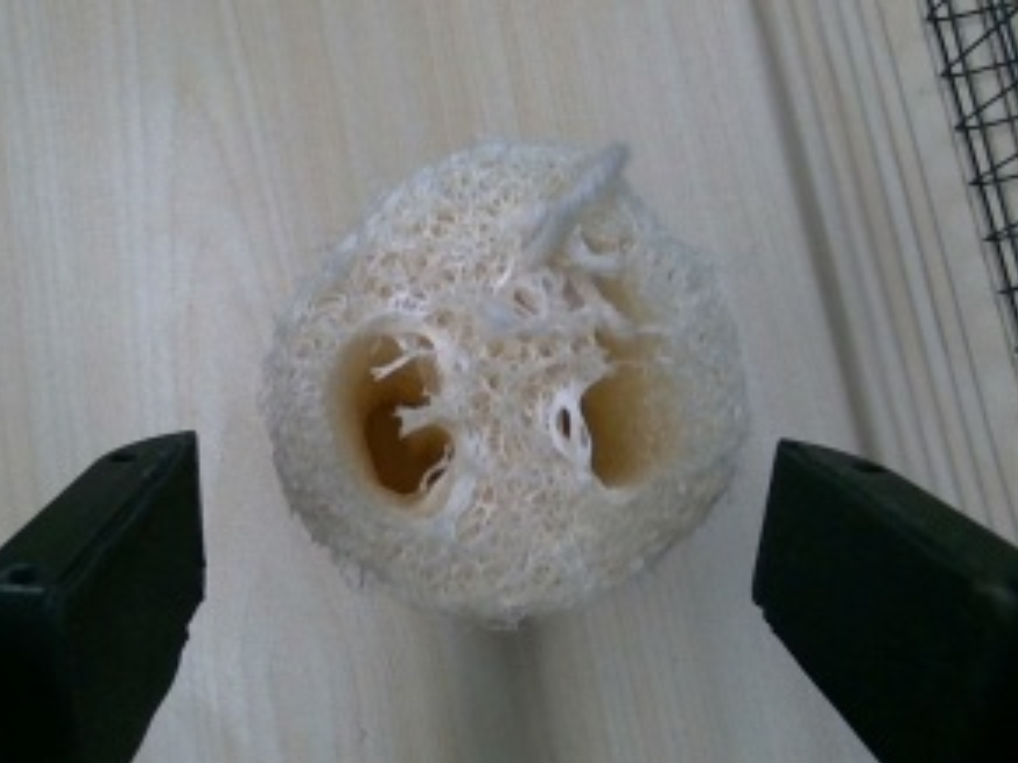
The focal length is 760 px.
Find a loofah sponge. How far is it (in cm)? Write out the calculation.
Position in the image: (502, 376)
Opposite edges: (308, 531), (693, 251)
Apparent span = sqrt((693 - 308)**2 + (531 - 251)**2) = 476 px
Physical span ~ 6.2 cm
Distance = focal length * physical span / apparent span = 760 * 6.2 / 476 = 9.9 cm
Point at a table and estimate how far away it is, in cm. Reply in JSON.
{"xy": [103, 211], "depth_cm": 18.7}
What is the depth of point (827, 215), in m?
0.175
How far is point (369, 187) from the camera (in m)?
0.183
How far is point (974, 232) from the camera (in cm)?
17.2
